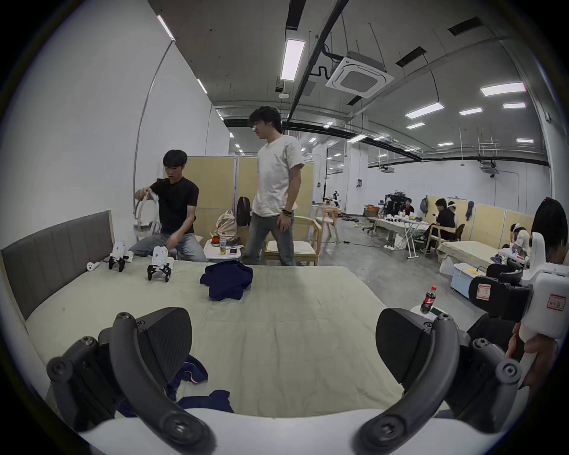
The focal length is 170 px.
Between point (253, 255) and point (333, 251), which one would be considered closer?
point (253, 255)

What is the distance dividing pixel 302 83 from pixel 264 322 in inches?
177.22

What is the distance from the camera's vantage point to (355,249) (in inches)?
121.53

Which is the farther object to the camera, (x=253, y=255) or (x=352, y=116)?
(x=352, y=116)

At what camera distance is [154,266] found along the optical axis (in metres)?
0.796

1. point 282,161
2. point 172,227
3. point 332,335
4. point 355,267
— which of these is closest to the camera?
point 332,335

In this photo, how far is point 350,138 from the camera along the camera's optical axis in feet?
20.156

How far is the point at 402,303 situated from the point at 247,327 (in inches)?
65.63

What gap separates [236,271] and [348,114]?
8.245 metres

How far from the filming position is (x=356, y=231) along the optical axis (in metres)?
4.711

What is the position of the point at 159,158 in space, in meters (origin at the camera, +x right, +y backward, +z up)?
(-1.609, -1.653, 0.893)

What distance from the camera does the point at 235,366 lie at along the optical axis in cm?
39.6

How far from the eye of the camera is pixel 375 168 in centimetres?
739.3

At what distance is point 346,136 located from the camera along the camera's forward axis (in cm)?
609.5

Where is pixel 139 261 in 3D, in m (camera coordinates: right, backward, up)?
(-1.101, -0.954, -0.252)

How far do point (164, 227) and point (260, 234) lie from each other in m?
0.902

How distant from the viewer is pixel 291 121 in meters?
5.935

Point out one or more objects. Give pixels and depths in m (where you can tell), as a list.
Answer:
- cola bottle [428, 299]
- dark navy long-sleeved shirt [226, 278]: 0.816 m
